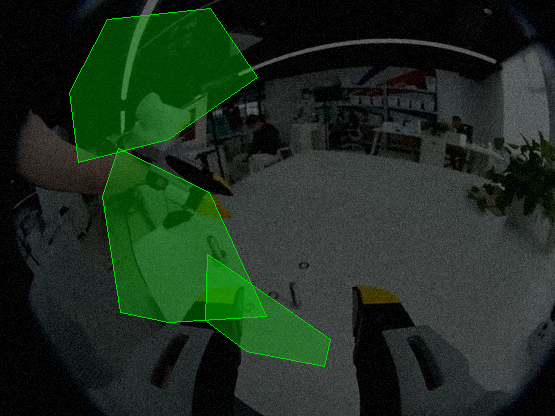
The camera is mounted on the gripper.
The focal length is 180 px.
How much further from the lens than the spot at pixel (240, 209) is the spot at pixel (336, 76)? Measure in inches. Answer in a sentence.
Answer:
Relative to the camera, the spot at pixel (336, 76) is deeper than the spot at pixel (240, 209) by 137.5 in.
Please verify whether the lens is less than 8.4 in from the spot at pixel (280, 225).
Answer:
no
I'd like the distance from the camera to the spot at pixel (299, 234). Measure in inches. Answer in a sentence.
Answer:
Seen from the camera, the spot at pixel (299, 234) lies at a depth of 17.1 in.
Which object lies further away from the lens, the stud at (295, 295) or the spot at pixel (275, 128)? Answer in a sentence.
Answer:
Of the stud at (295, 295) and the spot at pixel (275, 128), the one with the larger depth is the spot at pixel (275, 128).
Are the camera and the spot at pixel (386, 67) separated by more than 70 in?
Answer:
yes
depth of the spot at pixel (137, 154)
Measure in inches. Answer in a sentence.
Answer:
The distance between the lens and the spot at pixel (137, 154) is 6.9 in.
